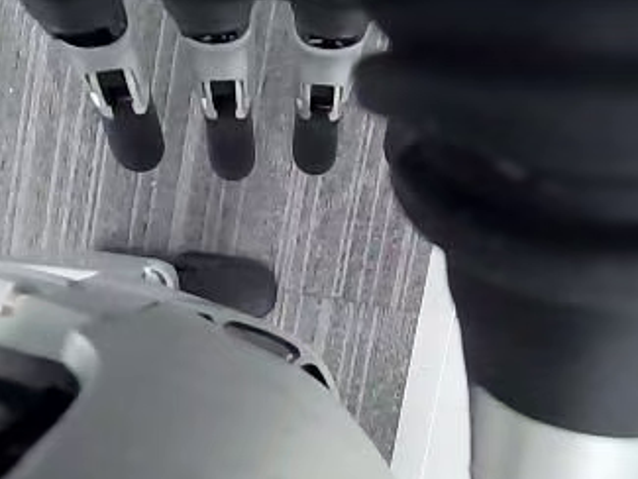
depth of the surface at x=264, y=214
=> About 0.640 m from the camera.
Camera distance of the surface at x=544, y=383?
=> About 0.069 m.
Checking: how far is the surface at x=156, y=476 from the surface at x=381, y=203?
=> 0.595 m or so.
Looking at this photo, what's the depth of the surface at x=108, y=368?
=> Approximately 0.083 m.
